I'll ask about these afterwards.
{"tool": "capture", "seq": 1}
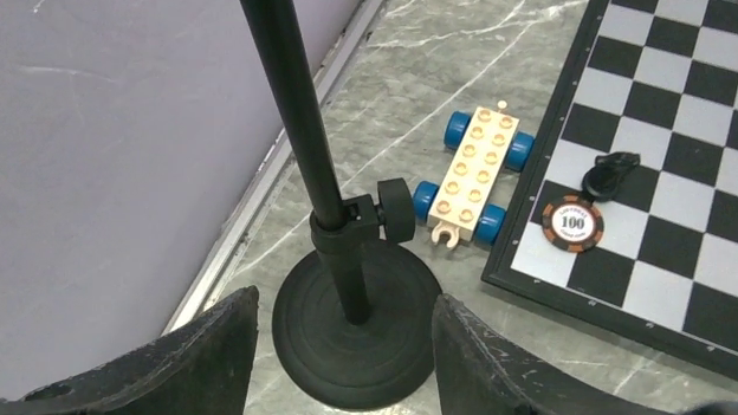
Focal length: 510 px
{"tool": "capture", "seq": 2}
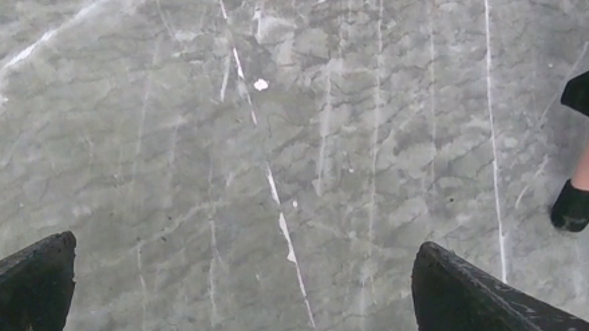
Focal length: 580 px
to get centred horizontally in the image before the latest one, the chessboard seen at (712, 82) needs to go left.
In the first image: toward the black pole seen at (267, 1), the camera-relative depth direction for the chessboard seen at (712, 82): closer
